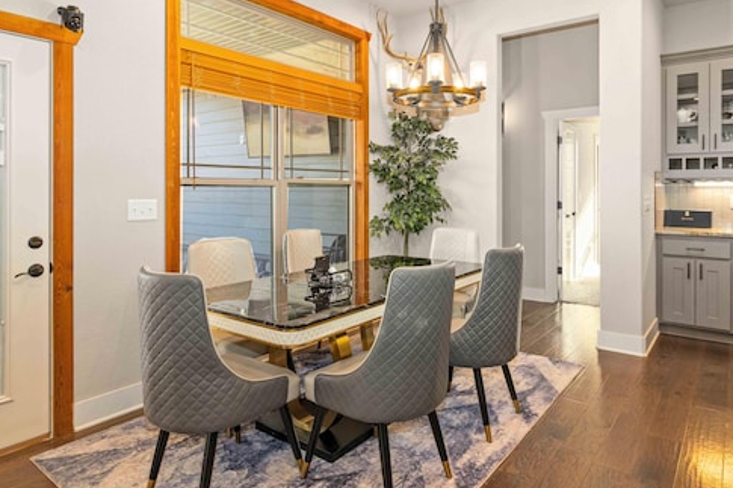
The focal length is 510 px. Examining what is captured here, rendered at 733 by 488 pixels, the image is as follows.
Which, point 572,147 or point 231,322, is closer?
point 231,322

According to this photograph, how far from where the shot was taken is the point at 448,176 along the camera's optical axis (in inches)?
195

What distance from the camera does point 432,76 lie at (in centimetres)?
282

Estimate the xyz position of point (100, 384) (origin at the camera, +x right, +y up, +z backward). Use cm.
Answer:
(-150, -79, -299)

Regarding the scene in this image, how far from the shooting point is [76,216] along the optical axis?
2.83 meters

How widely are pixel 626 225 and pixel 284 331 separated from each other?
3107 millimetres

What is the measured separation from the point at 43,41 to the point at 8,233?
99 cm

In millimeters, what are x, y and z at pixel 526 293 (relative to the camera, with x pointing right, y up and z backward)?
(1924, -594, -5988)

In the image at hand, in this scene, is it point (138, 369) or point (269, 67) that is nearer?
point (138, 369)

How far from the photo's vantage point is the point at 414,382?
2.00m

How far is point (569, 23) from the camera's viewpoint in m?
4.16

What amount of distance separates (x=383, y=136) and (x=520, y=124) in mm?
1965

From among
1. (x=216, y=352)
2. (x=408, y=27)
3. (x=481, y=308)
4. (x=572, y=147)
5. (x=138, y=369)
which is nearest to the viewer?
(x=216, y=352)

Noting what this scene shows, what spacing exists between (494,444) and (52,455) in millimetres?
2168

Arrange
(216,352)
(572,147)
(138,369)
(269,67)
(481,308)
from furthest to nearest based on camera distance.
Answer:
(572,147) > (269,67) > (138,369) > (481,308) > (216,352)

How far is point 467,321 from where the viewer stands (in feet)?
8.66

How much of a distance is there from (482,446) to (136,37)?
299 cm

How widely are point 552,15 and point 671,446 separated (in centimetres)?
340

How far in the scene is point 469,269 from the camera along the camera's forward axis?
327cm

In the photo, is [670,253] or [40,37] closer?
[40,37]

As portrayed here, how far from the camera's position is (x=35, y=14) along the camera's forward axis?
2620 mm

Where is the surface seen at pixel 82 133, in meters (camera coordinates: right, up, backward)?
(-1.53, 0.60, -2.82)

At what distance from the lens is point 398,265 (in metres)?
3.41
